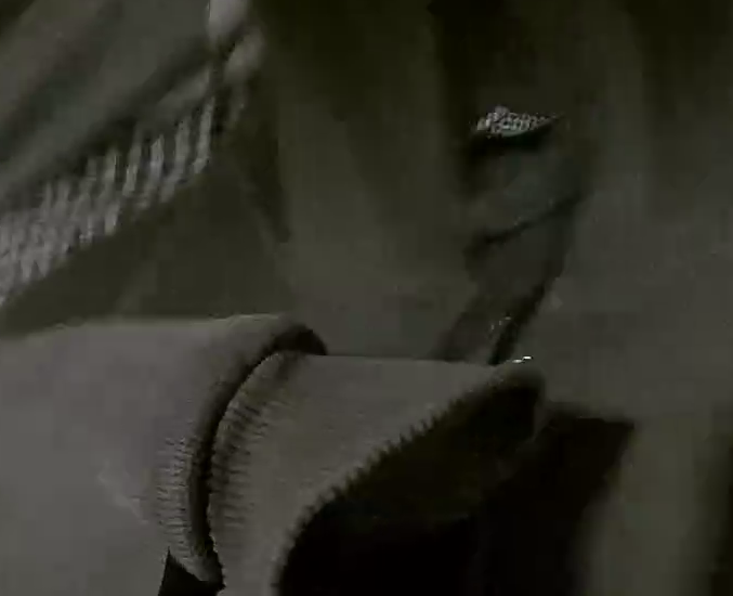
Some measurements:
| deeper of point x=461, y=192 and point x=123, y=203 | point x=123, y=203 |
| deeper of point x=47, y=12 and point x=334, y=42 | point x=47, y=12 |
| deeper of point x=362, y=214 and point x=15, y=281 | point x=15, y=281 |
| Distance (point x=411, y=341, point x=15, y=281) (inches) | 8.1 |
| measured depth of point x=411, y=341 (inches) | 6.7 |
